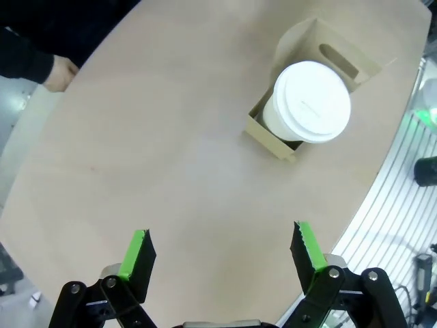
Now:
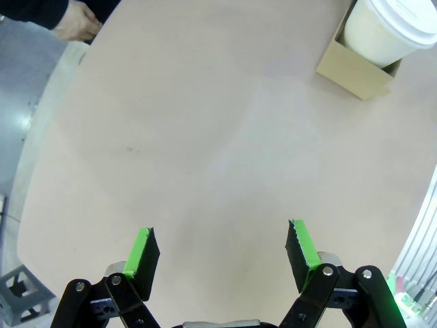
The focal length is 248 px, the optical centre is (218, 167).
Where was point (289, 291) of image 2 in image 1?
[200, 301]
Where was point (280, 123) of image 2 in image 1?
[209, 170]
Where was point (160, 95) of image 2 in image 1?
[122, 131]
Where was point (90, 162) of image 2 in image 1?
[64, 173]
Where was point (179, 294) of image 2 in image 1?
hidden
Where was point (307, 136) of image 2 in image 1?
[229, 183]
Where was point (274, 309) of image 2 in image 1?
[188, 314]
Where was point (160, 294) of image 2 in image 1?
hidden
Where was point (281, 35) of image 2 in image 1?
[227, 95]
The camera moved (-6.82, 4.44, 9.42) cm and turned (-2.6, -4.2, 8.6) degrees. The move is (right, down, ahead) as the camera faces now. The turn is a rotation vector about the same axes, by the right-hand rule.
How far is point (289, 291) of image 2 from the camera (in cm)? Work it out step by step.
Same point in image 1: (200, 301)
Lens distortion: too large to triangulate
Estimated depth ≈ 31.0 cm
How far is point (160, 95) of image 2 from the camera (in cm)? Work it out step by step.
Same point in image 1: (122, 131)
Lens distortion: too large to triangulate
Estimated depth ≈ 34.0 cm
